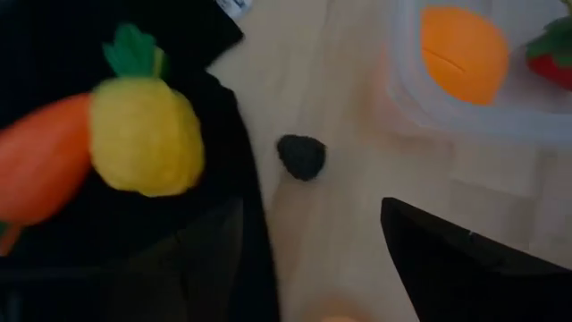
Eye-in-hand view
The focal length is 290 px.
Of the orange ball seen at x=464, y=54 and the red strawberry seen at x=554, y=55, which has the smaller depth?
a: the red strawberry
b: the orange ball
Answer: b
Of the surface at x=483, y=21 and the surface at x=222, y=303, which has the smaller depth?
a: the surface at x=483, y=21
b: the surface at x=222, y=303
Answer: b
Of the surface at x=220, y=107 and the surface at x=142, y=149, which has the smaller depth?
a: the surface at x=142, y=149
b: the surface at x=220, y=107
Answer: a
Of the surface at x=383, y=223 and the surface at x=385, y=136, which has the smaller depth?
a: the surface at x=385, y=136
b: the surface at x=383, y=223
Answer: b
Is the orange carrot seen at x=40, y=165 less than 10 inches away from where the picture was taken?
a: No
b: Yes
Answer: b
